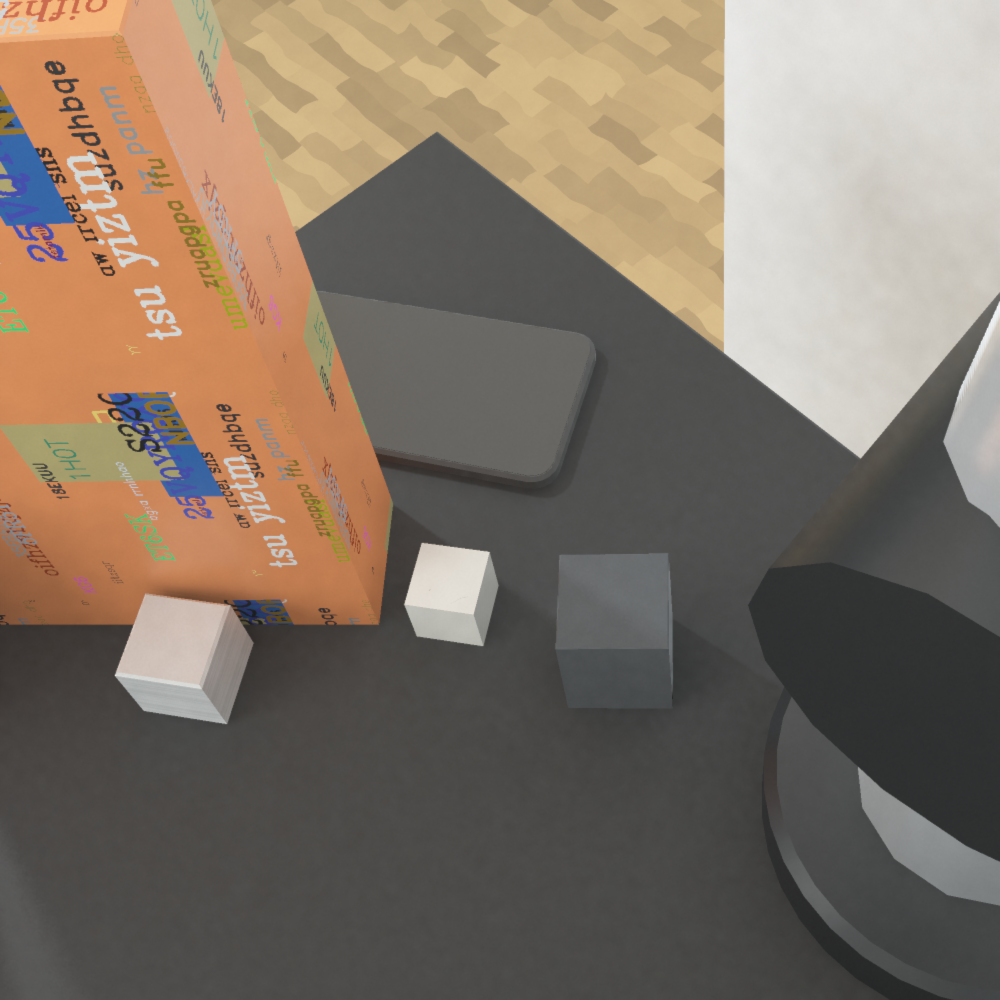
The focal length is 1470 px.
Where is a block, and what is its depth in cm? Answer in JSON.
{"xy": [452, 594], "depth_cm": 53.7}
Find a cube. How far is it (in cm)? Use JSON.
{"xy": [185, 658], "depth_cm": 52.8}
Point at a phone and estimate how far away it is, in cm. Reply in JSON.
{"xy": [462, 388], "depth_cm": 60.7}
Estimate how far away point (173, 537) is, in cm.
51.4
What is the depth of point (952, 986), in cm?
43.7
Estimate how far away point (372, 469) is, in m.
0.555
